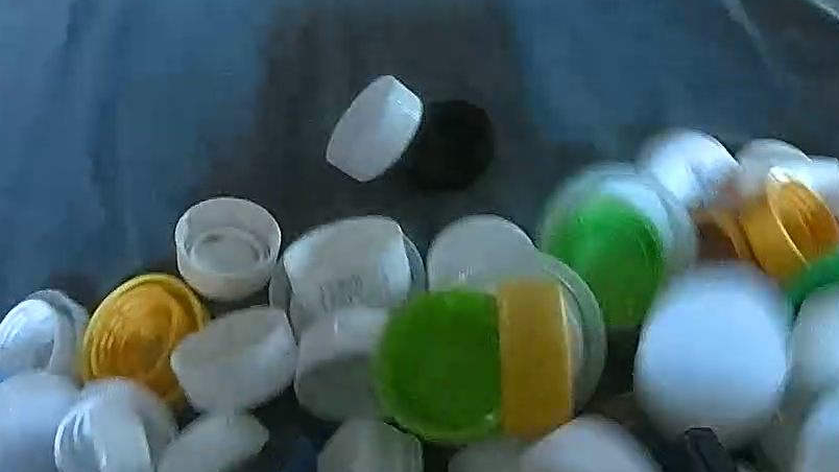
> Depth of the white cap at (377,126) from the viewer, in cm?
17.3 centimeters
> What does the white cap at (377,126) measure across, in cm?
3.0 centimeters
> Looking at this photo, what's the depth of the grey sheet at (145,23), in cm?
22.9 centimeters
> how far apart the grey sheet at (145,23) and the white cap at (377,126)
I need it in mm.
143 millimeters
